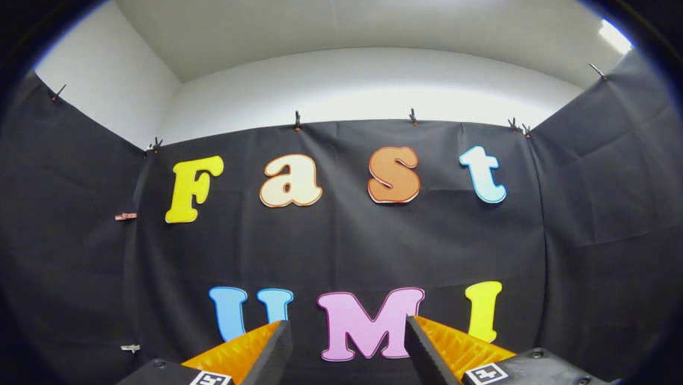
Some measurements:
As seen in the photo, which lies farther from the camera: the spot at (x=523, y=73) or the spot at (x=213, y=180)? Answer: the spot at (x=523, y=73)
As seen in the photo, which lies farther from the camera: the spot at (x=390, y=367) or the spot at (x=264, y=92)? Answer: the spot at (x=264, y=92)
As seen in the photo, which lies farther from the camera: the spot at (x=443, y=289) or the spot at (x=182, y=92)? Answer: the spot at (x=182, y=92)
